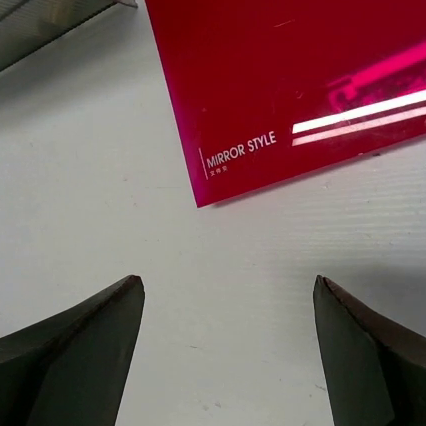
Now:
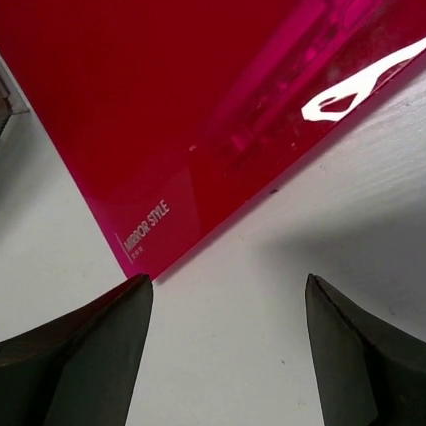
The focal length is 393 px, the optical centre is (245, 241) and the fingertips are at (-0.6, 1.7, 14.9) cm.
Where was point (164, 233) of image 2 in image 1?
[255, 161]
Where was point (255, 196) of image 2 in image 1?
[359, 155]
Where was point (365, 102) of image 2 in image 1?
out of view
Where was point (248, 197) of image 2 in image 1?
[353, 155]
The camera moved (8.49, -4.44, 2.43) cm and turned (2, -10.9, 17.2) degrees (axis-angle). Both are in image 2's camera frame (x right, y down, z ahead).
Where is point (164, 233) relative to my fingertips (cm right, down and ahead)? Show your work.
Match in image 1: (255, 161)
Lens distortion: small
Corrected for the turn = (255, 161) rotated by (-2, 10.9, -17.2) degrees = (307, 163)
Shift in x = 307 − 164 = 143 px
Pixels from centre = 307 − 245 = 62 px
Depth = (focal length × move right − pixels from centre × move ahead) / shift = (393 × 8.49 − 62 × 2.43) / 143 = (3336.57 − 150.66) / 143 = 3185.91 / 143 = 22.3 cm
Right of the camera = (x − centre x) × depth / focal length = (164 − 245) × 22.3 / 393 = -4.6 cm
Down from the camera = (y − centre y) × depth / focal length = (233 − 241) × 22.3 / 393 = -0.5 cm
Offset = (right, down, depth) − fingertips = (-4.6, -0.5, 22.3) − (-0.6, 1.7, 14.9) = (-4.0, -2.2, 7.4) cm
If I closed now, would that point be between the fingertips? no
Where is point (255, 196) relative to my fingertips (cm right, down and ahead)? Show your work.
Match in image 1: (359, 155)
Lens distortion: small
Corrected for the turn = (359, 155) rotated by (-2, 10.9, -17.2) degrees = (412, 120)
Shift in x = 412 − 255 = 157 px
Pixels from centre = 412 − 245 = 167 px
Depth = (focal length × move right − pixels from centre × move ahead) / shift = (393 × 8.49 − 167 × 2.43) / 157 = (3336.57 − 405.81) / 157 = 2930.76 / 157 = 18.7 cm
Right of the camera = (x − centre x) × depth / focal length = (255 − 245) × 18.7 / 393 = 0.5 cm
Down from the camera = (y − centre y) × depth / focal length = (196 − 241) × 18.7 / 393 = -2.1 cm
Offset = (right, down, depth) − fingertips = (0.5, -2.1, 18.7) − (-0.6, 1.7, 14.9) = (1.1, -3.8, 3.8) cm
If I closed now, would that point be between the fingertips? no
